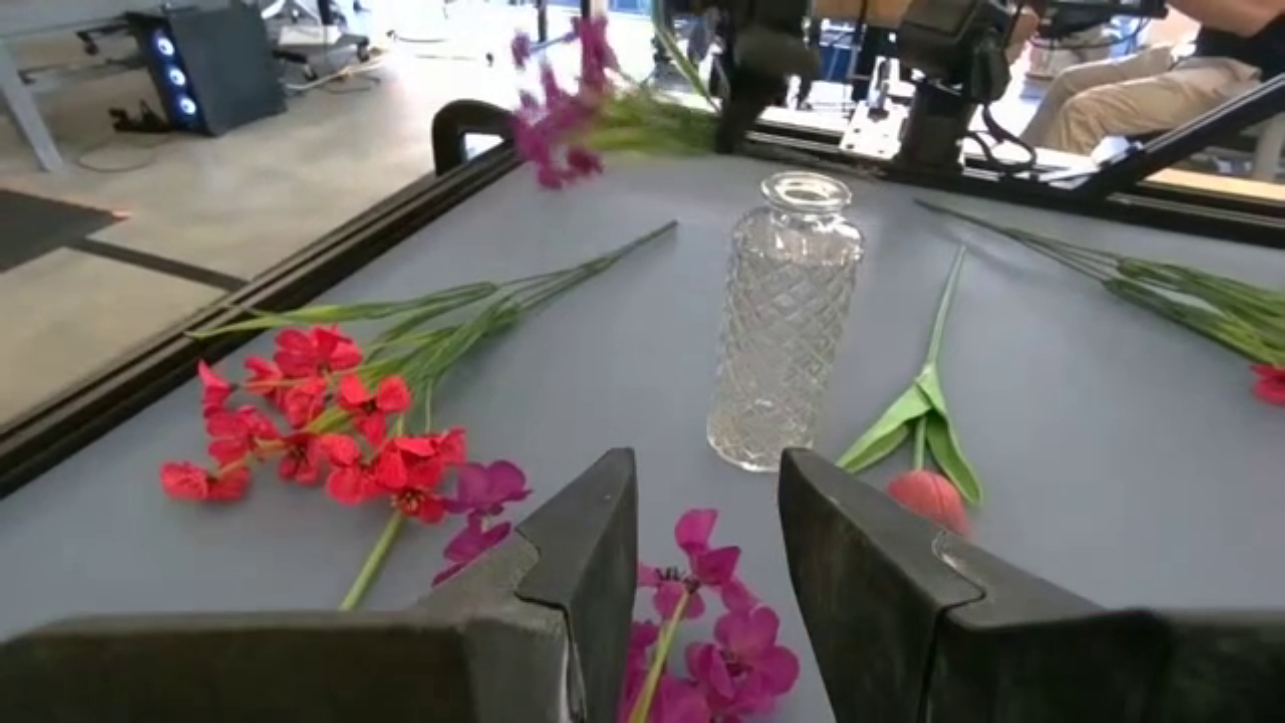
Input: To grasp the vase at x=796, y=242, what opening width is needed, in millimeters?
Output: 50 mm
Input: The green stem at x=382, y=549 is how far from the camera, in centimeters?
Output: 26 cm
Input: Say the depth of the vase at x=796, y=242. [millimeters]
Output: 252 mm
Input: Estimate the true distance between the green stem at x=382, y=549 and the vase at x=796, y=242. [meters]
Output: 0.21 m
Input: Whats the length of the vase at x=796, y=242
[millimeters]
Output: 137 mm
